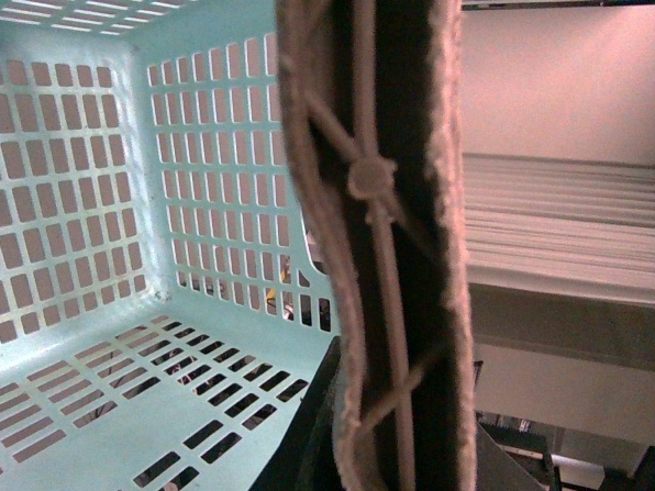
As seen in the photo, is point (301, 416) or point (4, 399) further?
point (4, 399)

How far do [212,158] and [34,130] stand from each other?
0.354ft

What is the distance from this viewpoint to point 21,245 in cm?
27.7

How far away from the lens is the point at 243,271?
31.1cm

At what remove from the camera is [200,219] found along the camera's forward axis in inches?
12.87

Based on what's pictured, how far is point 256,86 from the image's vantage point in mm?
264

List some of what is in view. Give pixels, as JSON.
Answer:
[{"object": "handle", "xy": [314, 249]}]

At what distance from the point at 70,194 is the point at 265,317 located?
0.515ft

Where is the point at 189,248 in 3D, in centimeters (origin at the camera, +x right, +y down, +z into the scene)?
(-10.8, 0.3, 34.3)

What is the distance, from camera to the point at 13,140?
26.2 centimetres

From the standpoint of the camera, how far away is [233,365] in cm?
29.8

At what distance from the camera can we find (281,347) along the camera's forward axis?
0.990ft

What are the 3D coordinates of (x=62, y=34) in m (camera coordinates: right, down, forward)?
(-0.163, -0.130, 0.270)

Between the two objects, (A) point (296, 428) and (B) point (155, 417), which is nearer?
(A) point (296, 428)

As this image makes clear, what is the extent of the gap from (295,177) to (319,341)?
0.223 metres

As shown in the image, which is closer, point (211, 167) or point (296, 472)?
point (296, 472)

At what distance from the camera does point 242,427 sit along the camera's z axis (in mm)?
241

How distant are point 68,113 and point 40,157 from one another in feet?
0.113
